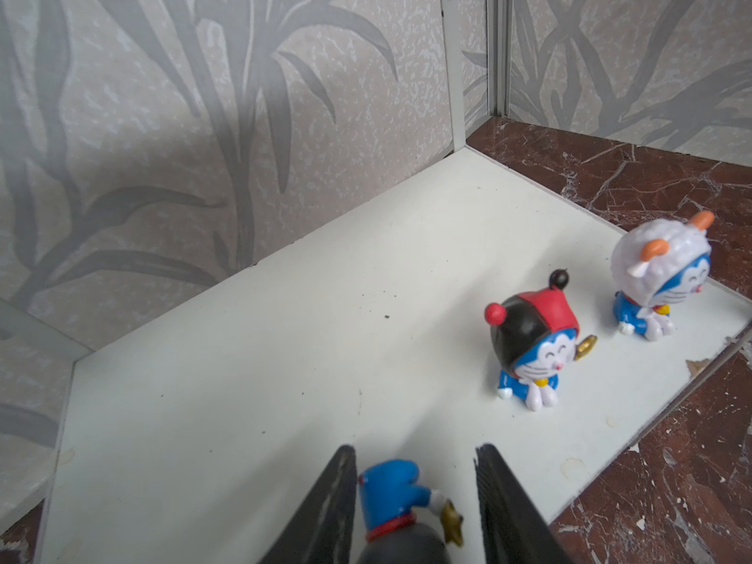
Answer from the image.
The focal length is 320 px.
Interpolating halfway from the red-black-headed toy at (533, 342) toward the white-headed toy at (655, 278), is the new point to the right or left of where you started?
Answer:
Right
To narrow the gap between the white-headed toy at (655, 278) and the red-black-headed toy at (533, 342) by nudging only the red-black-headed toy at (533, 342), which side of the red-black-headed toy at (533, 342) do you touch, left or right, in the camera's view?
Answer:
Left
Picture a shutter sliding down over the image from the top. Which gets covered first: the grey-headed blue toy at (391, 494) or the red-black-headed toy at (533, 342)?
Answer:
The red-black-headed toy
A horizontal line sweeps down the photo from the top edge. Which of the grey-headed blue toy at (391, 494) or the white-headed toy at (655, 278) does it touch first?
Answer:
The white-headed toy
